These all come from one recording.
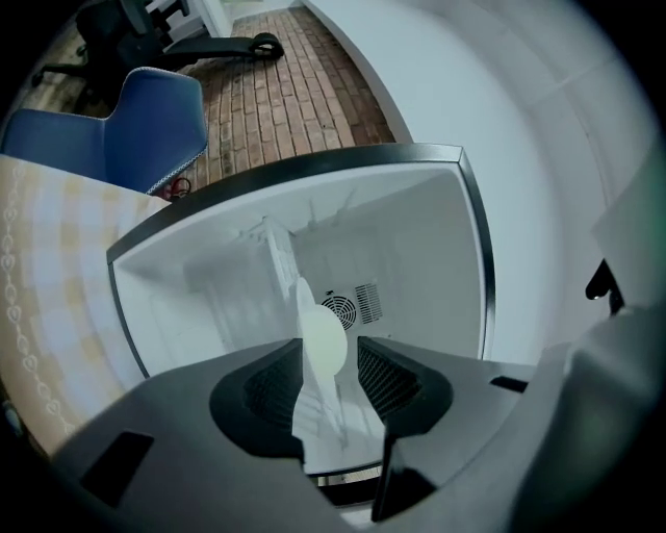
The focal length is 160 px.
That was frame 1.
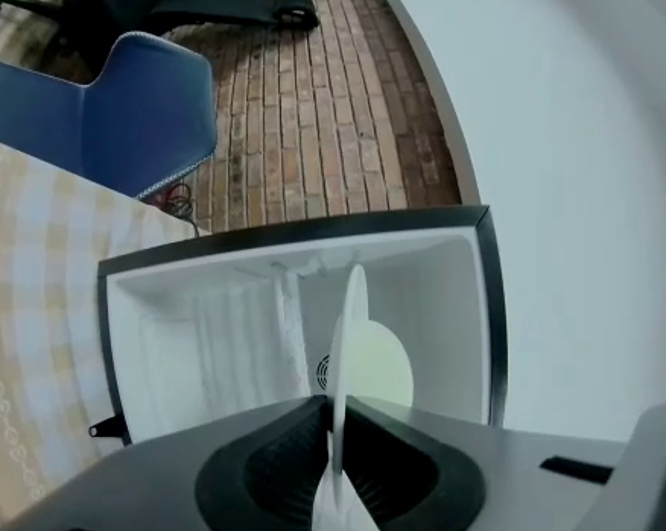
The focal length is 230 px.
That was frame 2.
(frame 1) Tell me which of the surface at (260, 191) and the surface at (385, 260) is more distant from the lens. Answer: The surface at (385, 260)
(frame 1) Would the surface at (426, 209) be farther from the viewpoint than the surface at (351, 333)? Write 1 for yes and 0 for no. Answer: 0
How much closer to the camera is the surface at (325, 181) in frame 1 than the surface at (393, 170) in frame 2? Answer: 53 centimeters
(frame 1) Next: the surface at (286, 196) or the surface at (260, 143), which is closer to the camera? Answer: The surface at (286, 196)
